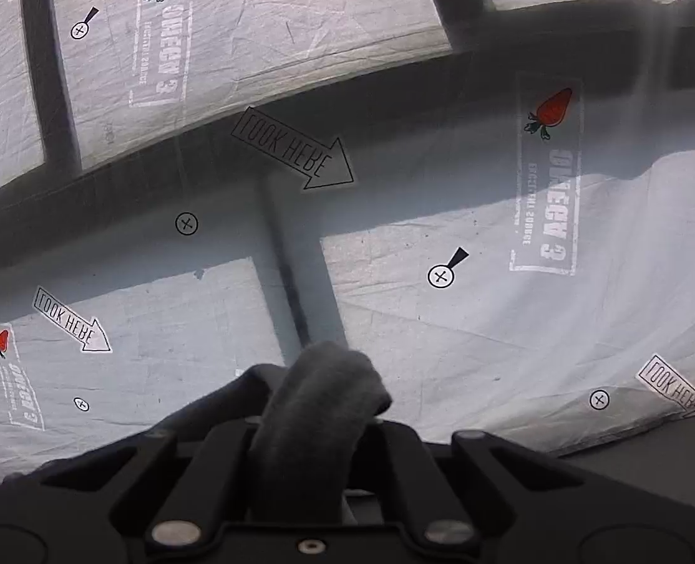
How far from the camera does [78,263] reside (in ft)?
1.86

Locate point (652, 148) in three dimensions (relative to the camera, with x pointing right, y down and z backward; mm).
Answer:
(357, -154, -442)

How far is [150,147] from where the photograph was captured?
51.6 cm

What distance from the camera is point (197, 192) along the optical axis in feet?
1.71

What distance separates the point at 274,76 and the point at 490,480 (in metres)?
0.50

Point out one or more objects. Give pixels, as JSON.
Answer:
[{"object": "garment", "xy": [325, 401]}]

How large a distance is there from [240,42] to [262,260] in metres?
0.26

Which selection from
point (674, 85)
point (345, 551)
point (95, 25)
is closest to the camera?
point (345, 551)

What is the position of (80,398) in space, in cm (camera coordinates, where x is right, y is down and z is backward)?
(-42.6, 18.9, -64.8)

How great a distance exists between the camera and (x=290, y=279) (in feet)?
1.75

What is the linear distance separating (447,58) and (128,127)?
390 millimetres

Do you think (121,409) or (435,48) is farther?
(121,409)

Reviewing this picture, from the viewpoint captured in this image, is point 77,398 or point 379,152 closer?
point 379,152

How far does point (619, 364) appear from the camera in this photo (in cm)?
54.4

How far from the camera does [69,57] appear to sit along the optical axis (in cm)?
50.7

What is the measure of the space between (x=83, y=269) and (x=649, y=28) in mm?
789

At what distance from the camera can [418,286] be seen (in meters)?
0.52

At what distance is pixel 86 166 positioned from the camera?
21.01 inches
